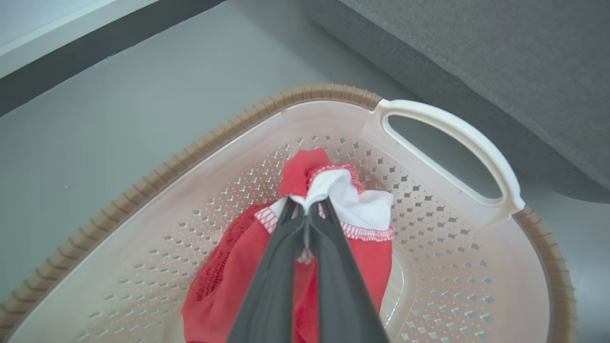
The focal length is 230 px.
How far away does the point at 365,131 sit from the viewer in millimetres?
189

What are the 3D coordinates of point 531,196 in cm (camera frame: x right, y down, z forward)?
(33.3, 2.3, 32.9)

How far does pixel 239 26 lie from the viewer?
0.383 metres

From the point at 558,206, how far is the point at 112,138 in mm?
640

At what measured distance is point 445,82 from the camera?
0.250 metres

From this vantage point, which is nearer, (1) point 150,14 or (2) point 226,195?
(2) point 226,195

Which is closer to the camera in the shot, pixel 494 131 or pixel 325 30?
pixel 494 131

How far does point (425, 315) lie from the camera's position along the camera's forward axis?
0.666ft

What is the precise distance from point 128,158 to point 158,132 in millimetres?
48

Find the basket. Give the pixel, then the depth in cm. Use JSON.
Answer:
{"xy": [199, 156], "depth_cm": 15.1}

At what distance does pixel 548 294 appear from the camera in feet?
0.415

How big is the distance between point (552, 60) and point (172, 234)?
329 millimetres

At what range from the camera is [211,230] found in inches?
8.05

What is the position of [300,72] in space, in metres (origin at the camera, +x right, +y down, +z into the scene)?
(-0.010, -0.171, 0.362)

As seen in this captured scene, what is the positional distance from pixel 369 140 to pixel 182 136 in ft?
0.794

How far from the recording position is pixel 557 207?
1.084ft

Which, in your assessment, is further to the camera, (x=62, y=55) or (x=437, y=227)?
(x=62, y=55)

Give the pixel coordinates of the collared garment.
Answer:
(371, 257)

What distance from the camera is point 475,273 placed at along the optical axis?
173 mm
